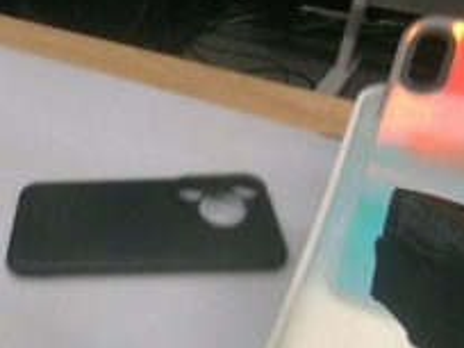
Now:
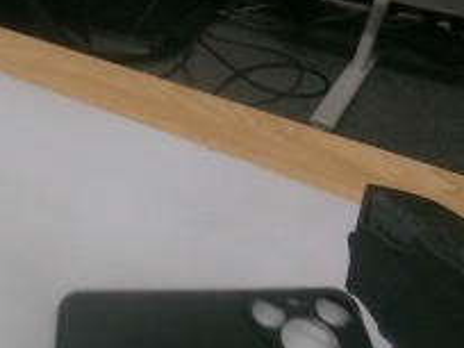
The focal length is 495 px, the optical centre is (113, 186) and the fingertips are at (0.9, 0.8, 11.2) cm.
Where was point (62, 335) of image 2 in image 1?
[20, 212]
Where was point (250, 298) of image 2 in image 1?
[177, 184]
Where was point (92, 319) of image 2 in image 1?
[46, 202]
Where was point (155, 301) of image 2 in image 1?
[100, 188]
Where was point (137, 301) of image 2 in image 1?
[85, 189]
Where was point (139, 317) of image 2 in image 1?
[85, 199]
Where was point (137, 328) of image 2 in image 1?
[83, 206]
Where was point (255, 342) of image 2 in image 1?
[178, 212]
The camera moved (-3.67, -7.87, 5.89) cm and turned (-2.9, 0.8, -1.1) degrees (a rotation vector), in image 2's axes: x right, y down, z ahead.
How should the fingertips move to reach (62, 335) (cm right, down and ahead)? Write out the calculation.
Match in image 1: (20, 212)
Lens distortion: small
Without the rotation = (20, 212) rotated by (2.9, -0.8, 1.1) degrees = (13, 185)
Disparity in y = 185 - 335 = -150 px
Pixels from centre = 185 - 186 = -1 px
Depth = (focal length * move down - pixels from centre * move ahead) / disparity = (495 * (-7.87) - (-1) * 5.89) / (-150) = (-3895.65 - (-5.89)) / (-150) = -3889.76 / (-150) = 25.9 cm
Right of the camera = (x - centre x) * depth / focal length = (62 - 113) * 25.9 / 495 = -2.7 cm
Down from the camera = (y - centre y) * depth / focal length = (335 - 186) * 25.9 / 495 = 7.8 cm
Offset = (right, down, depth) - fingertips = (-2.7, 7.8, 25.9) - (0.9, 0.8, 11.2) = (-3.6, 7.0, 14.7) cm
Between the fingers? no
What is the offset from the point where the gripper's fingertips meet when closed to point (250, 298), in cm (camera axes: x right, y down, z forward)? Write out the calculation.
Match in image 1: (177, 184)
Lens distortion: small
Without the rotation = (177, 184) rotated by (2.9, -0.8, 1.1) degrees = (170, 160)
Disparity in y = 160 - 298 = -138 px
Pixels from centre = 160 - 186 = -26 px
Depth = (focal length * move down - pixels from centre * move ahead) / disparity = (495 * (-7.87) - (-26) * 5.89) / (-138) = (-3895.65 - (-153.14)) / (-138) = -3742.51 / (-138) = 27.1 cm
Right of the camera = (x - centre x) * depth / focal length = (250 - 113) * 27.1 / 495 = 7.5 cm
Down from the camera = (y - centre y) * depth / focal length = (298 - 186) * 27.1 / 495 = 6.1 cm
Offset = (right, down, depth) - fingertips = (7.5, 6.1, 27.1) - (0.9, 0.8, 11.2) = (6.6, 5.3, 15.9) cm
Between the fingers? no
